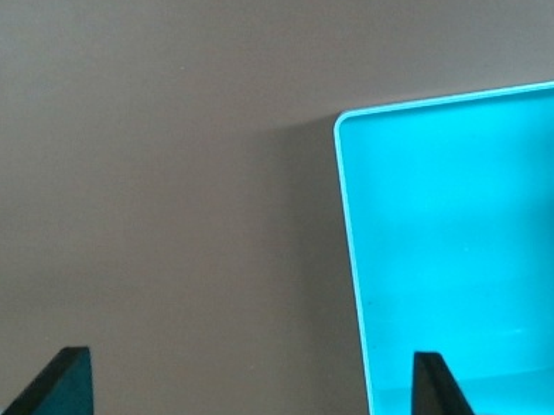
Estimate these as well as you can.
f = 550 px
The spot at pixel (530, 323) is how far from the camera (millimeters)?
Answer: approximately 564 mm
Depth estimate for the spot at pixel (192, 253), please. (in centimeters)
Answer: approximately 55.6 cm
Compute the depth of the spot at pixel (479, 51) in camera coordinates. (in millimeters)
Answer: approximately 495 mm
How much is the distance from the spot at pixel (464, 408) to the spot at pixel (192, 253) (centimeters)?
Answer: approximately 45.3 cm
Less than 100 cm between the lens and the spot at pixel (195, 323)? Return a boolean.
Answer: true
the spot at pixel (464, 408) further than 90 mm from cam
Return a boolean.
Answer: true
